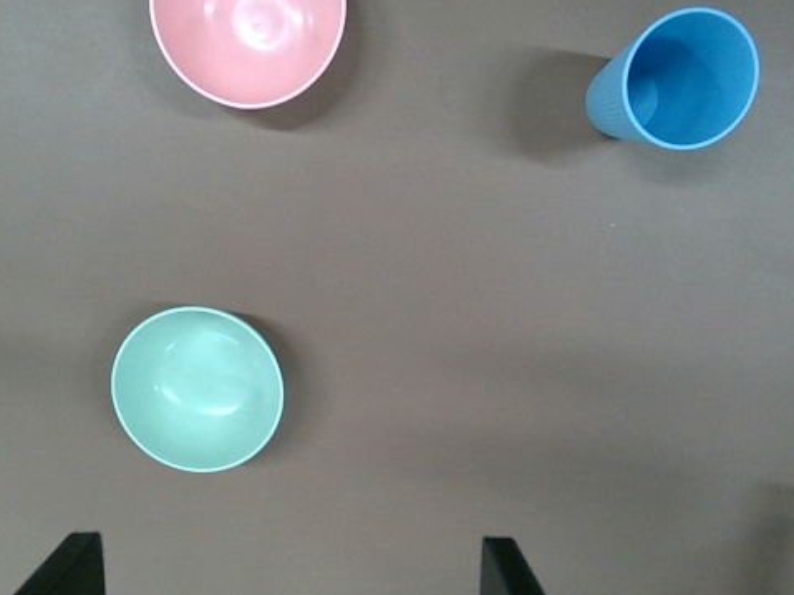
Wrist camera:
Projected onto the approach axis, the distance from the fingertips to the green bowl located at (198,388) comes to 38.4 centimetres.
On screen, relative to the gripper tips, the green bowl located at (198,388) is higher.
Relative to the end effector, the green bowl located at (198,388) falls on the left.
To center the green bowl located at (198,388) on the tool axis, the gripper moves 10.7 centimetres left and 4.6 centimetres down.
